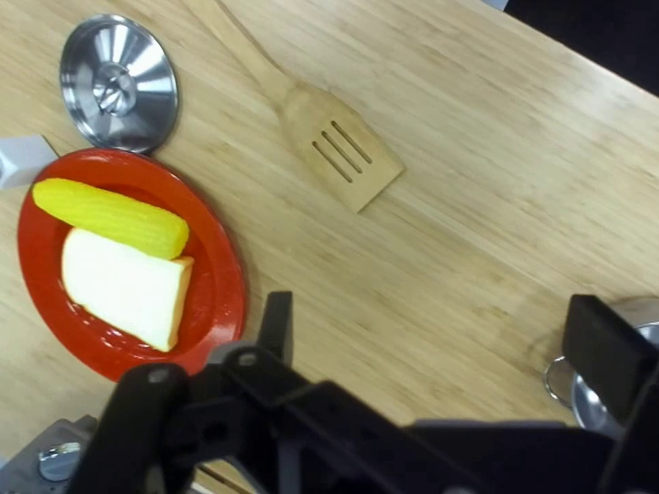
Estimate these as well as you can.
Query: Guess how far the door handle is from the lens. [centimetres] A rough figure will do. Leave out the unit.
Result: not in the image
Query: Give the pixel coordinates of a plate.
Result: [212, 296]
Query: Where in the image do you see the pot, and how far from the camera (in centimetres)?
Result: [657, 313], 36 cm
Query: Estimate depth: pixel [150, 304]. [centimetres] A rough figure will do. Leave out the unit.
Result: 50
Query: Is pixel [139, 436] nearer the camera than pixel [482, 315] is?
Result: yes
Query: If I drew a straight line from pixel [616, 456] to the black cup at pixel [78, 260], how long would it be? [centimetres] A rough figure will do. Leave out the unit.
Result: black cup not visible
